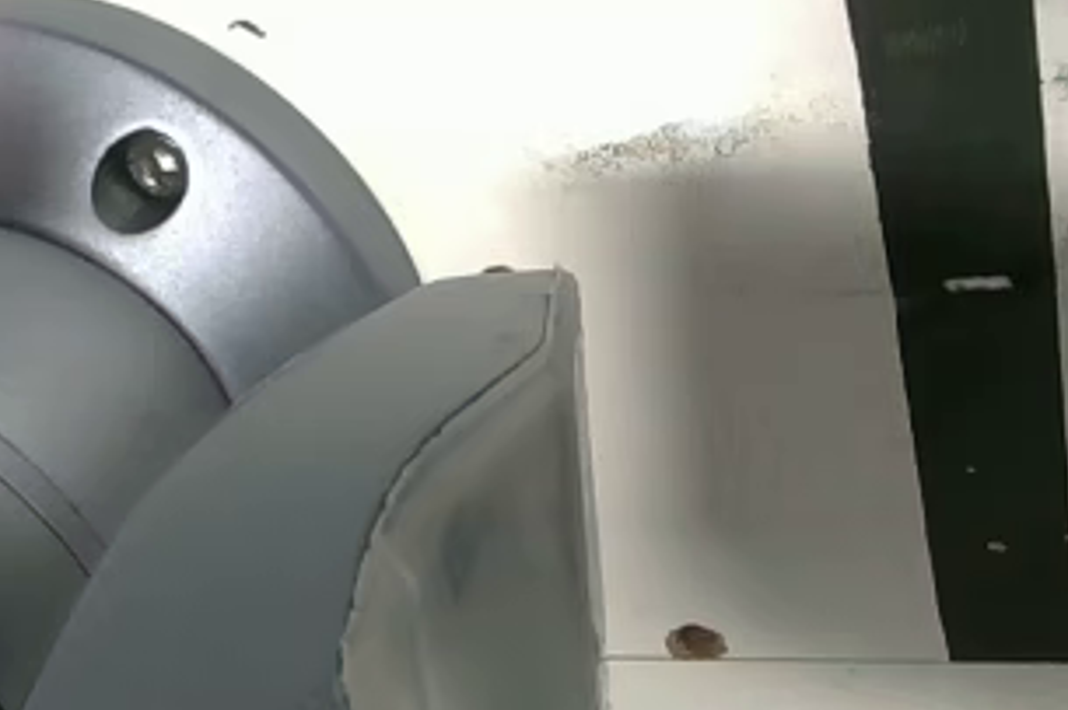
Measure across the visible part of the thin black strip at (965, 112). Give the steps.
True size ≈ 1.9 cm
Edges: (869, 122), (1036, 106)
Size in pixels = √((1036 − 869)² + (122 − 106)²) = 168 px
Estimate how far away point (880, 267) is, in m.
0.17
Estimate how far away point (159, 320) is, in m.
0.18
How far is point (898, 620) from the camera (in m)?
0.21
